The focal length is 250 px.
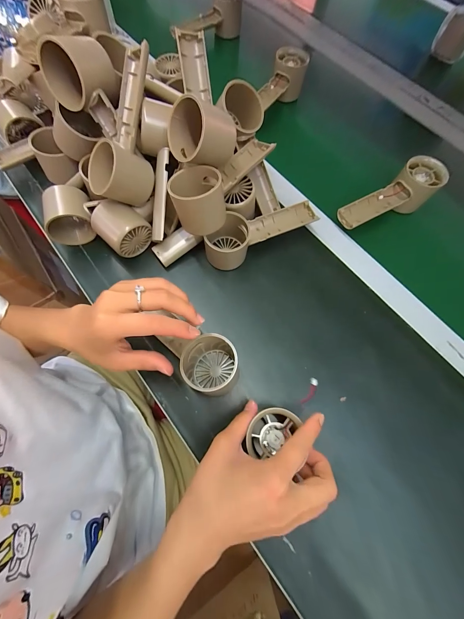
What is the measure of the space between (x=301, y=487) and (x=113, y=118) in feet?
1.380

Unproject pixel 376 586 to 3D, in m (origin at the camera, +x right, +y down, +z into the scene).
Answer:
(0.140, 0.269, 0.246)

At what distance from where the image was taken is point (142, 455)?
1.191ft

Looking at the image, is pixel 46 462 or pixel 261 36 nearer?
pixel 46 462

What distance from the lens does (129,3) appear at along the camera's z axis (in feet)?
2.243

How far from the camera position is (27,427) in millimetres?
219

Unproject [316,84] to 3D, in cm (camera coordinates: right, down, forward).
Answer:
(16.3, -43.3, 48.3)

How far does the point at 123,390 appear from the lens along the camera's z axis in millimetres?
428

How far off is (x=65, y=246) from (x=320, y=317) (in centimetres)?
35.4

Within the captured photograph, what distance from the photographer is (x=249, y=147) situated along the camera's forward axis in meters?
0.324

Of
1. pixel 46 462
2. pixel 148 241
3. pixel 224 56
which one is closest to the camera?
pixel 46 462

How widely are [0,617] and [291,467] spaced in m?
0.192

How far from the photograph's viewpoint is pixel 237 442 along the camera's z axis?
22.2cm

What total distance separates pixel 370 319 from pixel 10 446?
39.2 cm

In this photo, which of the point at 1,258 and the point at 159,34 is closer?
the point at 1,258

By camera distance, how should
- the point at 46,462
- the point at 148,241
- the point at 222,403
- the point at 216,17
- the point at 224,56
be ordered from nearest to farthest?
the point at 46,462
the point at 222,403
the point at 148,241
the point at 216,17
the point at 224,56

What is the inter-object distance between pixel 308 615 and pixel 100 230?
17.95 inches

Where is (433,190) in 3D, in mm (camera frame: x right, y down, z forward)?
(277, -163, 350)

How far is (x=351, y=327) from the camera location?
0.321 metres

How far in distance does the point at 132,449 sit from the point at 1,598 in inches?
8.39

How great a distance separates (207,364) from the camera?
29.6 cm

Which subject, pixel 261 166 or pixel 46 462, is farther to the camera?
pixel 261 166

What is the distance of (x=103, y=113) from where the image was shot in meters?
0.292
